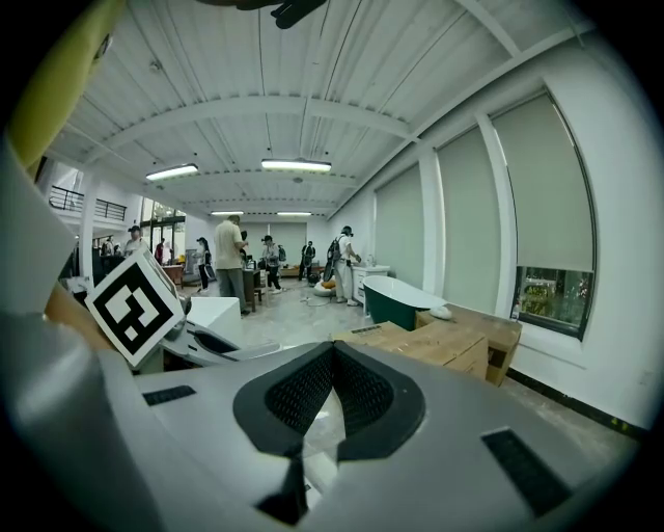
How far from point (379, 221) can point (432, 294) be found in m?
1.97

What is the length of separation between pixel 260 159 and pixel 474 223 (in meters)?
3.51

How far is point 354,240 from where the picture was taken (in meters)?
4.22

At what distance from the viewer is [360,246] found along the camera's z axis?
12.637 ft

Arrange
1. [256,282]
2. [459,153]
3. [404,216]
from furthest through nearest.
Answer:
1. [256,282]
2. [404,216]
3. [459,153]

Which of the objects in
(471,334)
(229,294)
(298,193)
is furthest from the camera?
(298,193)

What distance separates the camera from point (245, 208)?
4.47 metres

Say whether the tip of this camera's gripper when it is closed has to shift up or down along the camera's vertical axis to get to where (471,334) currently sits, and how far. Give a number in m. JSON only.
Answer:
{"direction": "down", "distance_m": 0.268}

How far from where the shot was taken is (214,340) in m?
0.17

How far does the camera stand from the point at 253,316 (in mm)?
2415

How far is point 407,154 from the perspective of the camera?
6.791 ft

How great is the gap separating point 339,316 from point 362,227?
226.3cm

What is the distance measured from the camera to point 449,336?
1.822ft

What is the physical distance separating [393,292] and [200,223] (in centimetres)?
670.9

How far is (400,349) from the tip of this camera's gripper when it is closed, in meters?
0.57

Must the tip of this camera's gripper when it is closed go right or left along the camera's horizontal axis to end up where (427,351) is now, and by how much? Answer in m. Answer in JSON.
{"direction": "right", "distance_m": 0.355}

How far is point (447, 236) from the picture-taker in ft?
5.58

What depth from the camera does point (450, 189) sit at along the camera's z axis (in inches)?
62.36

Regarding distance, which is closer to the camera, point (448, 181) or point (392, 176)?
point (448, 181)

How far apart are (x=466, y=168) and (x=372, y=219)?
217.9 centimetres

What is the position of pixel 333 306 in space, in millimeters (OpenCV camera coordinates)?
(12, 816, 3040)

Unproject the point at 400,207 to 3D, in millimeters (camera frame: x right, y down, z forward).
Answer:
(1202, -1019, 2537)

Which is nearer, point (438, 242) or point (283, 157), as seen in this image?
point (438, 242)

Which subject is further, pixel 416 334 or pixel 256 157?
pixel 256 157

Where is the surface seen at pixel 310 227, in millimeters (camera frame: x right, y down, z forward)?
(-743, -1270, 5108)

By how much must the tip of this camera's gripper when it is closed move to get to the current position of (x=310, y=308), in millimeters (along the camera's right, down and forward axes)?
(-421, 778, 2824)

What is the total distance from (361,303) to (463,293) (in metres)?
1.87
